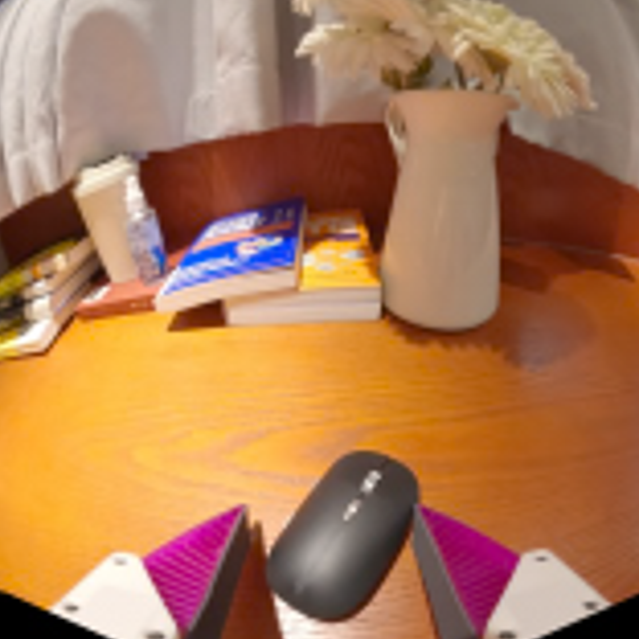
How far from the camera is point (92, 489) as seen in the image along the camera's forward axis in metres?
0.21

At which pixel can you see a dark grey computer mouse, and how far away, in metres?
(346,538), 0.149 metres

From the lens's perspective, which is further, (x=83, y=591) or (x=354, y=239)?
(x=354, y=239)

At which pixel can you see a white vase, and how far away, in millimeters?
(444,202), 275 millimeters

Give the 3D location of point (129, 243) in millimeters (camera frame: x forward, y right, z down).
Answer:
(401, -238, -103)

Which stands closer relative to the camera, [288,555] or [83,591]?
[83,591]

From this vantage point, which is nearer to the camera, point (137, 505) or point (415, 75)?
point (137, 505)

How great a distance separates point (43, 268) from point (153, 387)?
276 millimetres

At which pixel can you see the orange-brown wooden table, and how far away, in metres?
[481,428], 0.232 metres

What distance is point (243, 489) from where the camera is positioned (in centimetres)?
20.8

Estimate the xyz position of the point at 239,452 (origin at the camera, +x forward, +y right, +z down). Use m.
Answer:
(0.232, -0.056, 0.091)

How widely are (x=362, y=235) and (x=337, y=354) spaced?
0.578ft

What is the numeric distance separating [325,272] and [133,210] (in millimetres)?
229

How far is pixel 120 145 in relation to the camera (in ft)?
1.18

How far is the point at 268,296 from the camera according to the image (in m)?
0.34

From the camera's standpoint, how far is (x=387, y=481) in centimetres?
17.4

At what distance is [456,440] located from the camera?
226 mm

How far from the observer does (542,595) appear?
0.196 ft

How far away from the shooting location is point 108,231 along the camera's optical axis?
38.1 cm

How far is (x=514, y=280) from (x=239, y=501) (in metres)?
0.39
